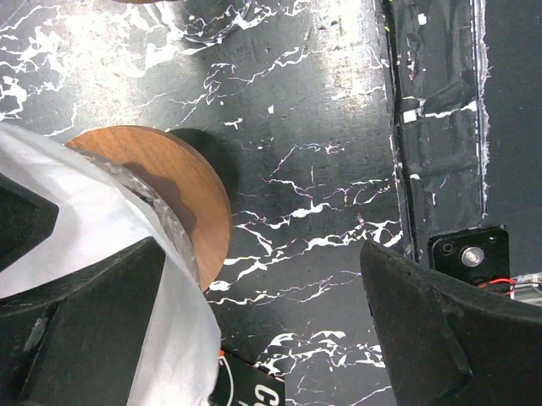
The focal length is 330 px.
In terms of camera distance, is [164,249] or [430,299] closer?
[430,299]

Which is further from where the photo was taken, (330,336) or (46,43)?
(330,336)

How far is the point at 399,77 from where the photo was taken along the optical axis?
0.277 m

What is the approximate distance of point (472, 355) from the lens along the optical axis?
6.9 cm

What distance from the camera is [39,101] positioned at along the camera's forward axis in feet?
0.964

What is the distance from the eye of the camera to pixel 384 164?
0.969 feet

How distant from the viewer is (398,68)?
27.5 centimetres

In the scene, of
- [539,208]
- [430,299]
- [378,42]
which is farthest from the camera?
[539,208]

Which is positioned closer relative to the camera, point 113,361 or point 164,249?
point 113,361

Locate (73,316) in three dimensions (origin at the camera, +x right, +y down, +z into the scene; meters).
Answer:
(-0.047, 0.027, 0.080)

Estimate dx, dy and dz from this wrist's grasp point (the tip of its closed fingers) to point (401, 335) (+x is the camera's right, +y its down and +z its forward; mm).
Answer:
(45, 22, -45)

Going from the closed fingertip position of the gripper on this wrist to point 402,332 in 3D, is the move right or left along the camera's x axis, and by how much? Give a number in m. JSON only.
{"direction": "right", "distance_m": 0.045}

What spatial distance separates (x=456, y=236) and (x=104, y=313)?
31.2 cm

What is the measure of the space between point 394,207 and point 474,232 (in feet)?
0.266

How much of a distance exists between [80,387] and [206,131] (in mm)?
238

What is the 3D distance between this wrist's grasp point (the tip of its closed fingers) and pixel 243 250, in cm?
17.7

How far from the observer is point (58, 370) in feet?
0.246

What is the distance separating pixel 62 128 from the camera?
0.983 feet

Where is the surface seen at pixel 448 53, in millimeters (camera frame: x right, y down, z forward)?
(151, -125, 270)

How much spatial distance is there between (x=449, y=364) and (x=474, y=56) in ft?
0.919

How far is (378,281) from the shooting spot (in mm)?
126

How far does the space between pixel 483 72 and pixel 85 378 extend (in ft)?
1.085

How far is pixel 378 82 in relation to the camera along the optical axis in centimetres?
27.7

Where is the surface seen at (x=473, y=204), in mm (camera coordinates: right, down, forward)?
(192, -1, 303)

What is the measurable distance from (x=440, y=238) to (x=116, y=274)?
0.298 metres

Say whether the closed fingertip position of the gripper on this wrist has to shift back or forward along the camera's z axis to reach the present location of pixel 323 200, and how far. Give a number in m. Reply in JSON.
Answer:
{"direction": "forward", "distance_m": 0.157}

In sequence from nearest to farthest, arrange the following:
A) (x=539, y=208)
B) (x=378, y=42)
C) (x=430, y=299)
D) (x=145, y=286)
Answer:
1. (x=430, y=299)
2. (x=145, y=286)
3. (x=378, y=42)
4. (x=539, y=208)
